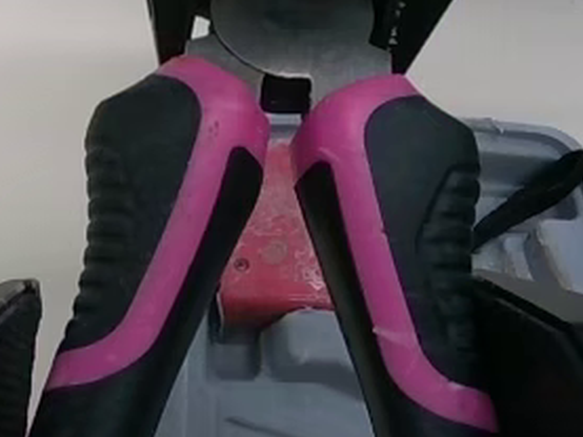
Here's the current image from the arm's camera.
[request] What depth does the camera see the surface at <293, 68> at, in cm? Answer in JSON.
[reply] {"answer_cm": 11.3}
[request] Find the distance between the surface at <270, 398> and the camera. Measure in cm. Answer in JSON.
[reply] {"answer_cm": 21.7}
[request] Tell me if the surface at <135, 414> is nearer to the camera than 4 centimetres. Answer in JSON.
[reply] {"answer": false}
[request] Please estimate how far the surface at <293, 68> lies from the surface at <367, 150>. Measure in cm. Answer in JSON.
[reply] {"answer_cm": 2.6}
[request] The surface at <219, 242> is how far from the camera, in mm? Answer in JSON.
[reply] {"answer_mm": 88}
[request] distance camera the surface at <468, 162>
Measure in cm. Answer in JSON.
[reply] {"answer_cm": 9.2}
